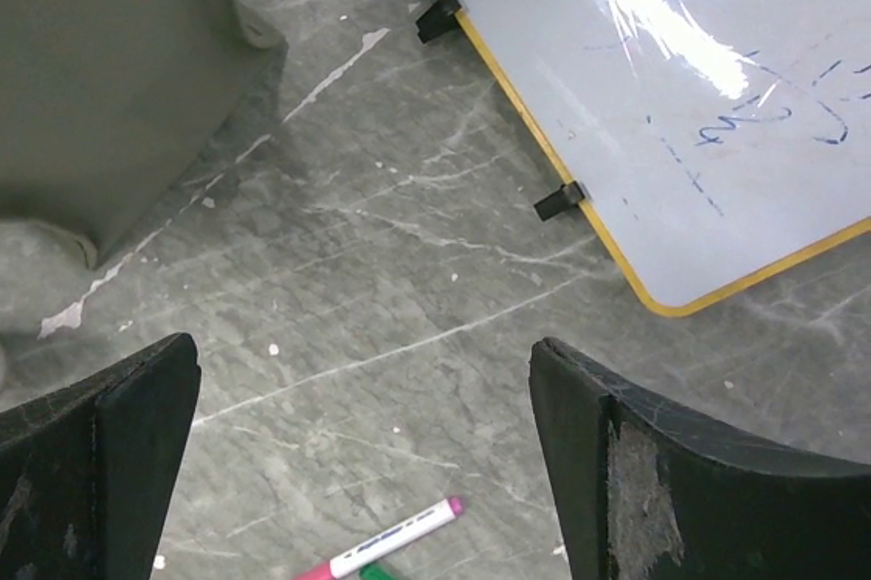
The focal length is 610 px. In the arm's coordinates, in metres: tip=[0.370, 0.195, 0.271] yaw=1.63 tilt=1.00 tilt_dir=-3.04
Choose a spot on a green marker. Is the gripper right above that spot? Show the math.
Green marker: pixel (377, 579)
Spot straight below the gripper: (406, 344)
Gap right in the image ≈ -0.018 m
Gap up in the image ≈ -0.148 m
Image right, in the arm's axes = (cos(yaw), sin(yaw)) = (cos(1.63), sin(1.63)) = (-0.059, 0.998)
Image up, in the arm's axes = (-sin(yaw), cos(yaw)) = (-0.998, -0.059)
Move = gap right * image right + gap up * image up = -0.018 * (-0.059, 0.998) + (-0.148) * (-0.998, -0.059) = (0.149, -0.009) m
New position = tip + move = (0.370, 0.195) + (0.149, -0.009) = (0.519, 0.186) m
Length of the move = sqrt(0.149^2 + (-0.009)^2) = 0.149 m
Lined up (within 0.02 m)? 0.149 >= 0.02, so no
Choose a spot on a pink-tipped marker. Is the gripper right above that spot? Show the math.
Pink-tipped marker: pixel (448, 509)
Spot straight below the gripper: (406, 344)
Gap right in the image ≈ 0.027 m
Gap up in the image ≈ -0.105 m
Image right, in the arm's axes = (cos(yaw), sin(yaw)) = (cos(1.63), sin(1.63)) = (-0.059, 0.998)
Image up, in the arm's axes = (-sin(yaw), cos(yaw)) = (-0.998, -0.059)
Move = gap right * image right + gap up * image up = 0.027 * (-0.059, 0.998) + (-0.105) * (-0.998, -0.059) = (0.103, 0.033) m
New position = tip + move = (0.370, 0.195) + (0.103, 0.033) = (0.473, 0.228) m
Length of the move = sqrt(0.103^2 + 0.033^2) = 0.108 m
Lined up (within 0.02 m)? 0.108 >= 0.02, so no
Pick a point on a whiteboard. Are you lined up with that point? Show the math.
Whiteboard: pixel (679, 48)
Spot straight below the gripper: (406, 344)
Gap right in the image ≈ 0.156 m
Gap up in the image ≈ 0.165 m
Image right, in the arm's axes = (cos(yaw), sin(yaw)) = (cos(1.63), sin(1.63)) = (-0.059, 0.998)
Image up, in the arm's axes = (-sin(yaw), cos(yaw)) = (-0.998, -0.059)
Move = gap right * image right + gap up * image up = 0.156 * (-0.059, 0.998) + 0.165 * (-0.998, -0.059) = (-0.174, 0.146) m
New position = tip + move = (0.370, 0.195) + (-0.174, 0.146) = (0.196, 0.341) m
Length of the move = sqrt((-0.174)^2 + 0.146^2) = 0.227 m
Lined up (within 0.02 m)? 0.227 >= 0.02, so no
